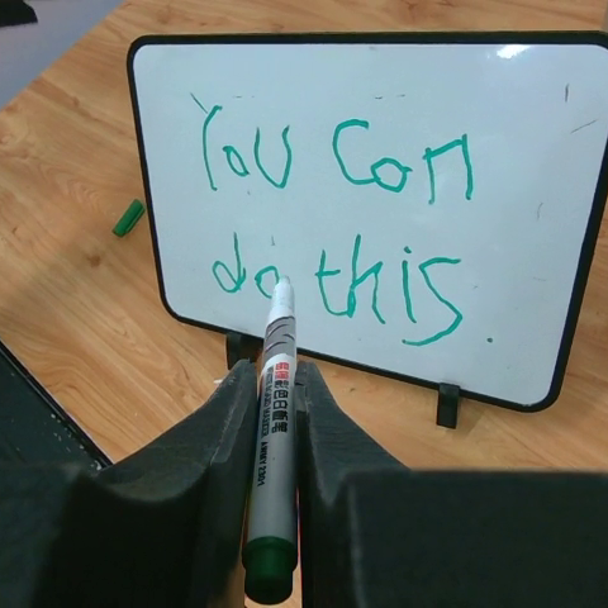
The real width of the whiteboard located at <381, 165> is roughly 20.7 cm.
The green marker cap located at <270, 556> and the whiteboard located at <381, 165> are 25.4 cm apart.
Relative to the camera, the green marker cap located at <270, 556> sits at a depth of 8.8 cm.
